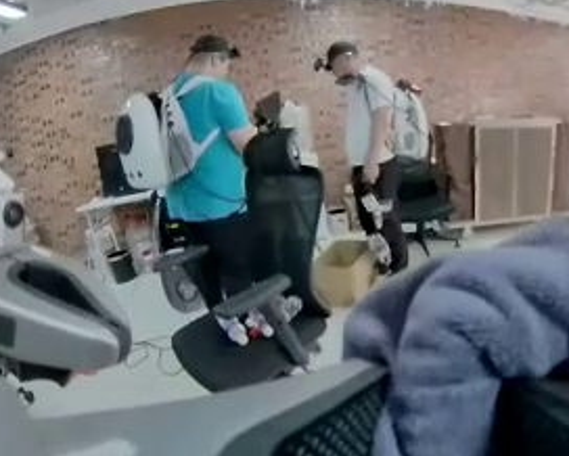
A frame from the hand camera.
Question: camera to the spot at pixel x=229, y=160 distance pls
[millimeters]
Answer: 1438 millimeters

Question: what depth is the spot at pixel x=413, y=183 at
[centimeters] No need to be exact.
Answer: 246 centimeters

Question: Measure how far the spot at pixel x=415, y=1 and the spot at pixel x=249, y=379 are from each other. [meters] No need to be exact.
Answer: 3.66 meters

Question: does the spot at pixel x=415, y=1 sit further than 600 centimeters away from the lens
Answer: Nope

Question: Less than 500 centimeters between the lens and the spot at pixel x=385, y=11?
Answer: Yep

